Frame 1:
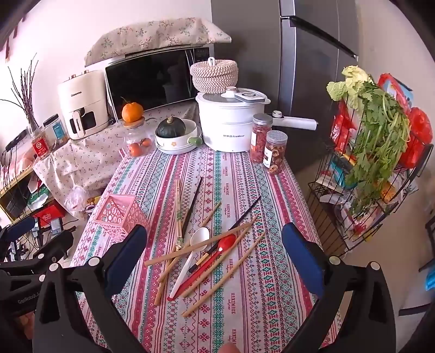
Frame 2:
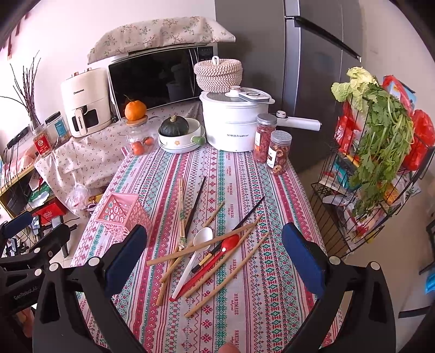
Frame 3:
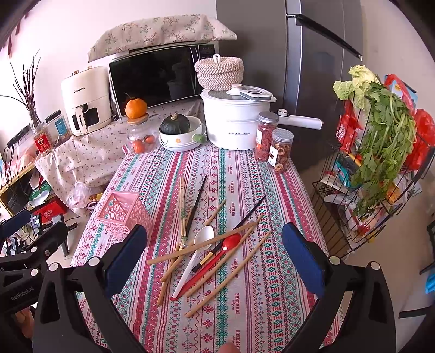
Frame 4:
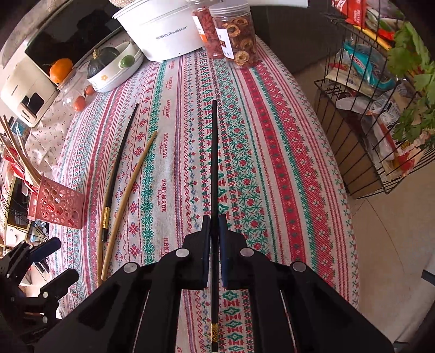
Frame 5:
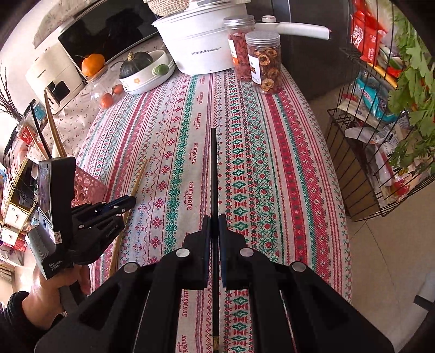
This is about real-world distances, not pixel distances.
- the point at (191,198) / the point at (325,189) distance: 17.9 centimeters
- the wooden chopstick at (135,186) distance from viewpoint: 25.9 centimeters
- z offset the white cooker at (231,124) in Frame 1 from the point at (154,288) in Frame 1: 21.9 centimeters
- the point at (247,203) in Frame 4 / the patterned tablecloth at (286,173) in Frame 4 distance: 5.1 centimeters
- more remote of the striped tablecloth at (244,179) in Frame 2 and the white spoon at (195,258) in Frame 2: The striped tablecloth
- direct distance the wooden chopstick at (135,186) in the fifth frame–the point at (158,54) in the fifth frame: 38.7 centimeters
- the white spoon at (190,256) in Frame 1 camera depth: 29.5 centimeters
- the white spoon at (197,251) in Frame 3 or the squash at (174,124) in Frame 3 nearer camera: The white spoon
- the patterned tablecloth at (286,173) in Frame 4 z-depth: 16.1 centimeters
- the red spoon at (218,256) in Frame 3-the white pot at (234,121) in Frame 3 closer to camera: The red spoon
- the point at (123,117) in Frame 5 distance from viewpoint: 37.3 centimeters
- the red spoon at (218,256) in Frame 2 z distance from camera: 30.2 centimeters
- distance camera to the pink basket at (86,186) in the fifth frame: 23.4 centimeters
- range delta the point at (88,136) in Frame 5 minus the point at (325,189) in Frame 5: 21.5 centimeters
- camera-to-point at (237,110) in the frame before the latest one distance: 20.8 centimeters
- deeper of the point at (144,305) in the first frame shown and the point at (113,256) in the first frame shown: The point at (144,305) in the first frame shown
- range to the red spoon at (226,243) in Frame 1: 31.7 centimeters
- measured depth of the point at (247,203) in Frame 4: 16.5 centimeters
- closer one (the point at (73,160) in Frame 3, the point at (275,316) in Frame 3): The point at (275,316) in Frame 3
